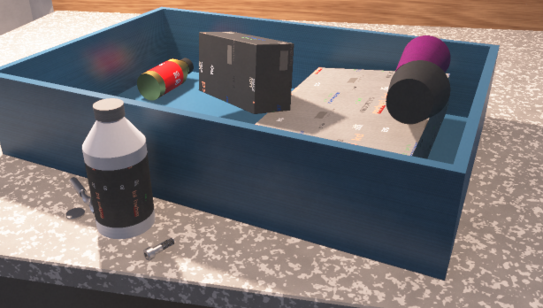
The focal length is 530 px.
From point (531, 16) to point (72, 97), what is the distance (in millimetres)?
1092

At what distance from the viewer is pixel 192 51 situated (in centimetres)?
99.6

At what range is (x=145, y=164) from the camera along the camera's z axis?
55.3 centimetres

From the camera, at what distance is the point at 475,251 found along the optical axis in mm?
551

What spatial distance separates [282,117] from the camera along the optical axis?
69.9 centimetres

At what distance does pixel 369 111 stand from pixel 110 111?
335 mm

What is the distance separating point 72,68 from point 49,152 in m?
0.176

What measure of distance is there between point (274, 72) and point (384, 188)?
257 millimetres

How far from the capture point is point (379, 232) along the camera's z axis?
520mm

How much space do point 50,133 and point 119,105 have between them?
0.197 meters

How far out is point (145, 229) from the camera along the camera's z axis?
0.579m

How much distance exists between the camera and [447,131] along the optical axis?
78.7cm

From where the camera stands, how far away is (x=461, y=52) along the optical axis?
78.9 cm

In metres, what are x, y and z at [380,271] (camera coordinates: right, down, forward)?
(0.107, 0.115, 0.525)

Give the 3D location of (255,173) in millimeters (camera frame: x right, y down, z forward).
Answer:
(-17, 20, 554)

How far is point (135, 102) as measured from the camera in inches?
23.31

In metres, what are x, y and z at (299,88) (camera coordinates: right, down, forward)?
(0.042, -0.098, 0.792)
